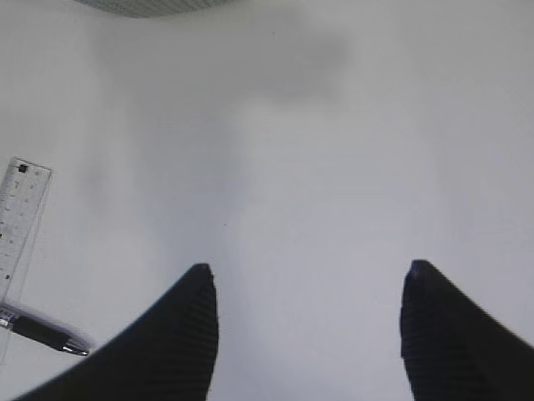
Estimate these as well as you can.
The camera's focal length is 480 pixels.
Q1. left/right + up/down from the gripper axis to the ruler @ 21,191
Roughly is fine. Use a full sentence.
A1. The sideways and vertical offset from the gripper's axis to the ruler @ 21,191 is 20 cm to the left and 8 cm down.

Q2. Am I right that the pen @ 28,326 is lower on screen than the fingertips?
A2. Yes.

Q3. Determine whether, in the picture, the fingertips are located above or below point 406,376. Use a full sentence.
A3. The fingertips appear above point 406,376 in the picture.

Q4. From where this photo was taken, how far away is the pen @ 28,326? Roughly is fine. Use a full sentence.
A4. The pen @ 28,326 appears at a camera distance of 34 cm.

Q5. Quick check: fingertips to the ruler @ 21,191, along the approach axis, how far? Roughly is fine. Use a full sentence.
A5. Ignoring sideways offset, the ruler @ 21,191 is ahead of the fingertips along the gripper's pointing direction by 21 cm.

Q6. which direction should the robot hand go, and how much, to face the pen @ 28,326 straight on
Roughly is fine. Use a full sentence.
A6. Getting the TCP in line with the pen @ 28,326 takes 19 cm to the left and 16 cm down.

